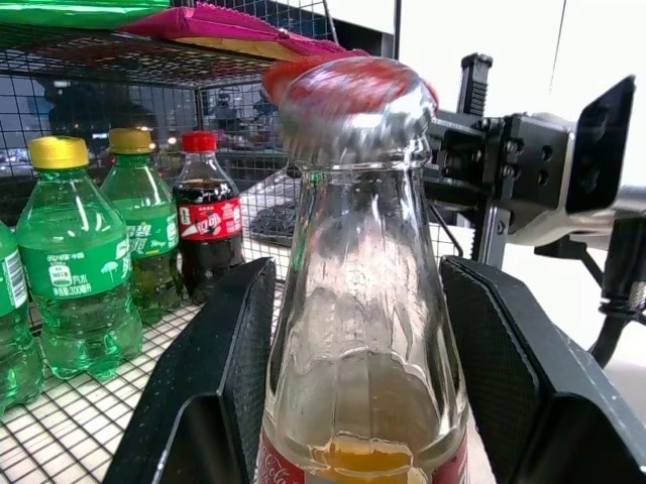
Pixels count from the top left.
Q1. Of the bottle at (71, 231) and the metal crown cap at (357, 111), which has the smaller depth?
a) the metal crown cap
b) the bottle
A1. a

